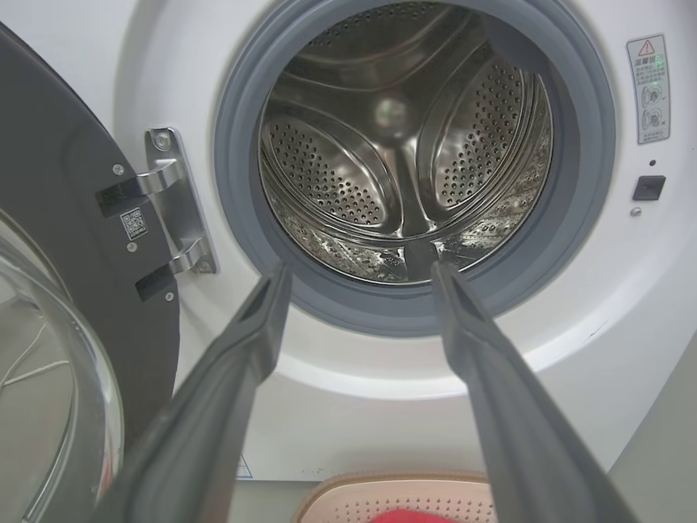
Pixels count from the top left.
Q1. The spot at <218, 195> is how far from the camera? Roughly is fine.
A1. 33 centimetres

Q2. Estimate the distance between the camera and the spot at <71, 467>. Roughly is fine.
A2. 24 centimetres

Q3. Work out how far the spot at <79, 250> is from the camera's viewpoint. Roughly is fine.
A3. 24 centimetres

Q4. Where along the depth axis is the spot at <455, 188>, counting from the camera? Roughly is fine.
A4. 73 centimetres

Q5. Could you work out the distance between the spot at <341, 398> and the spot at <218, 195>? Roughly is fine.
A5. 27 centimetres

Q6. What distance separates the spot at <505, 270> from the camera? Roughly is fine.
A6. 37 centimetres

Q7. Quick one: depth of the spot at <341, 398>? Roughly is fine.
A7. 43 centimetres

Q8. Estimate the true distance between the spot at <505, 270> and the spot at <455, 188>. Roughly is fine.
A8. 40 centimetres

